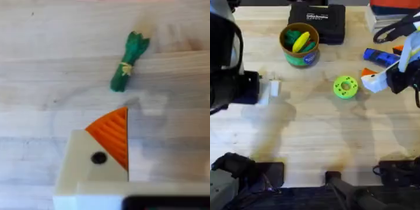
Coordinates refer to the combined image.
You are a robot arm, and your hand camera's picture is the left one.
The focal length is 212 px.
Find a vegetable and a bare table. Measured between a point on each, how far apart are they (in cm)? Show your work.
Vegetable: pixel (129, 62), depth ≈ 33.1 cm
Bare table: pixel (11, 69), depth ≈ 37.6 cm
Offset across the image ≈ 20.7 cm
Depth offset = 37.6 − 33.1 = 4.5 cm
Total distance = √(offset across the image² + depth offset²) = √(20.7² + 4.5²) = 21.2 cm
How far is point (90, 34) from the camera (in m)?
0.36
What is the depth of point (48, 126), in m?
0.37
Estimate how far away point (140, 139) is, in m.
0.35
